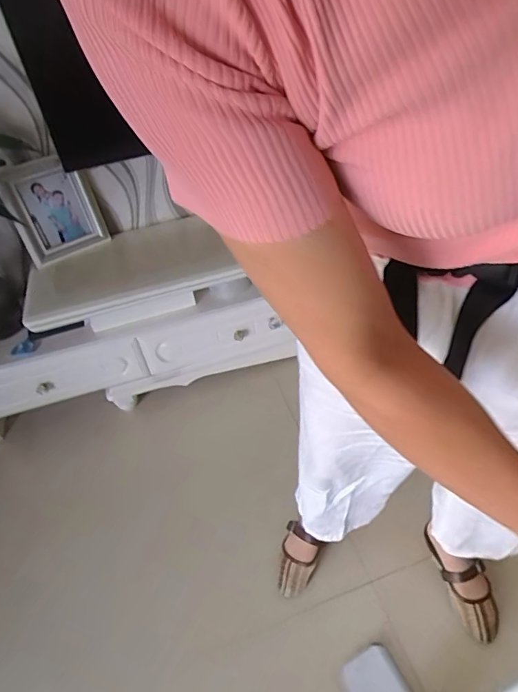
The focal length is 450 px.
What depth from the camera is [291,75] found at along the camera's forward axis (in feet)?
0.601

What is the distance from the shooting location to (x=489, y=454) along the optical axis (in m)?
0.328

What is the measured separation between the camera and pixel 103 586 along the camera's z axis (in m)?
1.511

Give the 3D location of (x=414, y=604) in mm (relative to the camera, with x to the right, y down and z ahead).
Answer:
(335, 553, 1002)

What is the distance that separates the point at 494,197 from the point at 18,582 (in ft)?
5.307

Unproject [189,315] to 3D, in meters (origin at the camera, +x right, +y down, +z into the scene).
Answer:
(-0.202, -0.091, 1.321)

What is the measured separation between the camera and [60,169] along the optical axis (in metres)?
1.272

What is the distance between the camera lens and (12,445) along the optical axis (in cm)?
143.8

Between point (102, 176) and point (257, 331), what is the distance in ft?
2.120

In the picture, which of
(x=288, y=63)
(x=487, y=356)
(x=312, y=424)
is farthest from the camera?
(x=312, y=424)

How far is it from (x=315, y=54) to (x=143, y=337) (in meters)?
1.187

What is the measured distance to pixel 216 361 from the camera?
4.748 ft

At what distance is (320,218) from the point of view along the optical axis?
241 millimetres

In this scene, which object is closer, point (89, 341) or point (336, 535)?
point (336, 535)

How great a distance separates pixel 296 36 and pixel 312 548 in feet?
3.527

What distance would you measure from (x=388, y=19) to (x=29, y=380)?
4.254ft

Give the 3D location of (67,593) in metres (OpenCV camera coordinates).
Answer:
(-0.595, 0.763, 1.460)

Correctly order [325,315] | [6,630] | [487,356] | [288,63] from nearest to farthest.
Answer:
[288,63]
[325,315]
[487,356]
[6,630]

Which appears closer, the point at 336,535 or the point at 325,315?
the point at 325,315

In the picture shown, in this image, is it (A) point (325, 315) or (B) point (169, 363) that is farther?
(B) point (169, 363)

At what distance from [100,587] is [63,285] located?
972mm

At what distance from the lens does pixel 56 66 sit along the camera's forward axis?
113.6 cm

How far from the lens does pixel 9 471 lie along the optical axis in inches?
56.65
